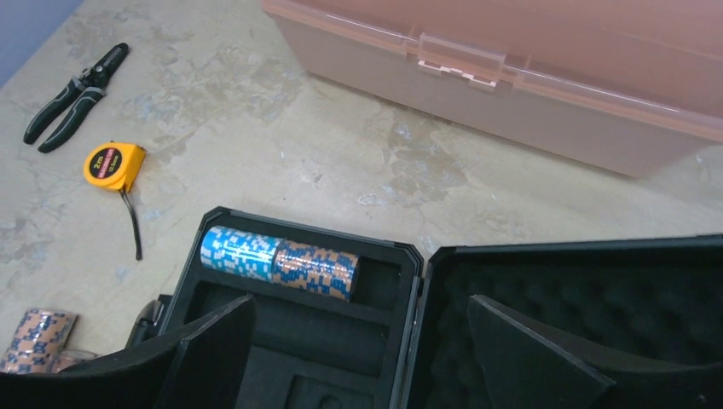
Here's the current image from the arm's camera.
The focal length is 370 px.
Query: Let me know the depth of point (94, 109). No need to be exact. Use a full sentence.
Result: Seen from the camera, point (94, 109) lies at a depth of 47 centimeters.
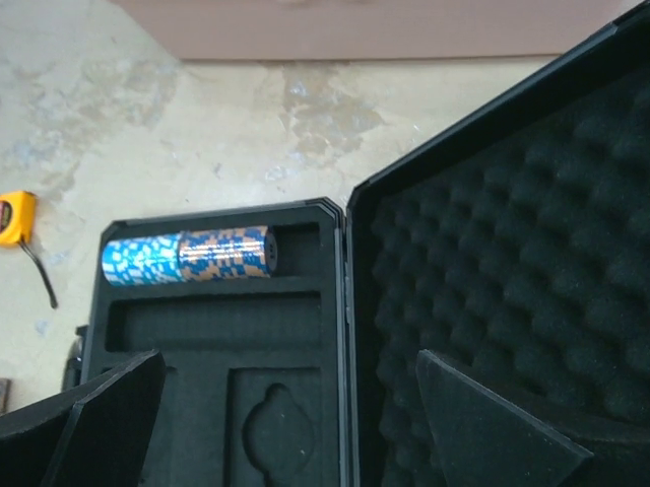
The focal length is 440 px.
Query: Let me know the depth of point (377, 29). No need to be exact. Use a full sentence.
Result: Seen from the camera, point (377, 29) lies at a depth of 36 centimeters.
